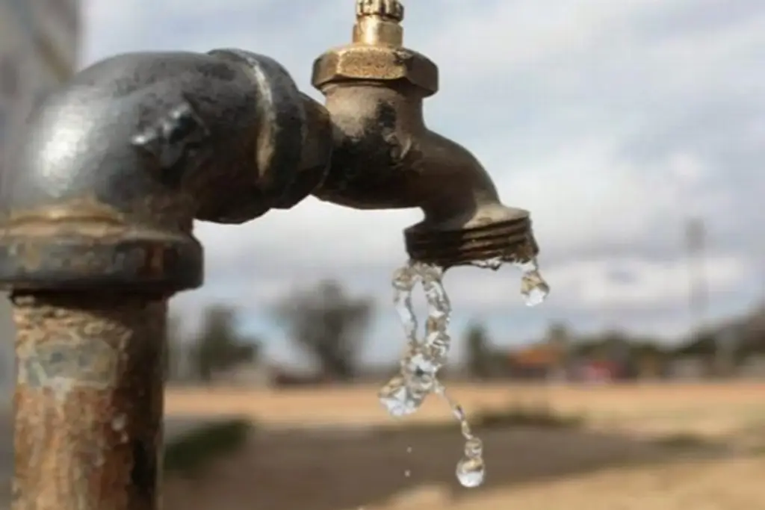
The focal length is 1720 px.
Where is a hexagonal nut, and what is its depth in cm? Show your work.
Pixel: (376, 66)
Endpoints: (314, 64), (437, 69)
Apparent size = sqrt((437 - 314)^2 + (69 - 64)^2) = 123 px
Physical size: about 2.7 cm
Depth = focal length * physical size / apparent size = 1720 * 2.7 / 123 = 37.8 cm
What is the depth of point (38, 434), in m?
0.323
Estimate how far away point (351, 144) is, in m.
0.370
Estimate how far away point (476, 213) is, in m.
0.385
